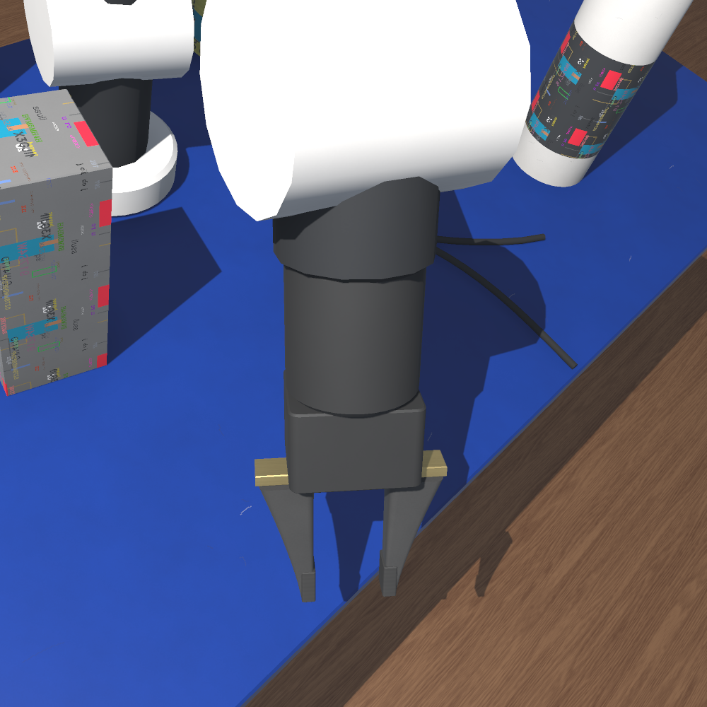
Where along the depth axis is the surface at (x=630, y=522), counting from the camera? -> approximately 69.6in
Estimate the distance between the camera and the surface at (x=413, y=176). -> approximately 12.9in
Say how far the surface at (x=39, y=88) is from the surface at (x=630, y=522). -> approximately 57.4in
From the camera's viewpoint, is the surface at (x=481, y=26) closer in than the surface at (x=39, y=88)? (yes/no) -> yes
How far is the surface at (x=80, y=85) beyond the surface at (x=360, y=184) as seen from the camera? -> approximately 12.6in
